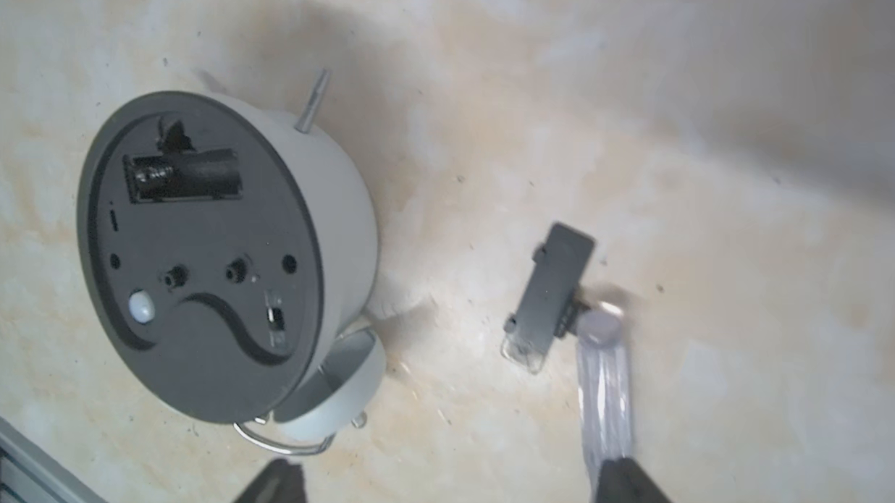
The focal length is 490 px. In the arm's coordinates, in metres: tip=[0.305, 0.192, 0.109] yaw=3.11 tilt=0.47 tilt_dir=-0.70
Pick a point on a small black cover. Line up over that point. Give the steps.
Small black cover: pixel (552, 297)
Spot straight below the gripper: (549, 288)
Gap right in the image ≈ 0.002 m
Gap up in the image ≈ -0.003 m
Image right, in the arm's axes = (cos(yaw), sin(yaw)) = (cos(3.11), sin(3.11)) = (-1.000, 0.032)
Image up, in the arm's axes = (-sin(yaw), cos(yaw)) = (-0.032, -1.000)
Move = gap right * image right + gap up * image up = 0.002 * (-1.000, 0.032) + (-0.003) * (-0.032, -1.000) = (-0.002, 0.003) m
Target = tip + move = (0.305, 0.192) + (-0.002, 0.003) = (0.303, 0.195) m
Distance to move = sqrt((-0.002)^2 + 0.003^2) = 0.004 m
Lined up before moving (within 0.02 m)? 0.004 < 0.02, so yes
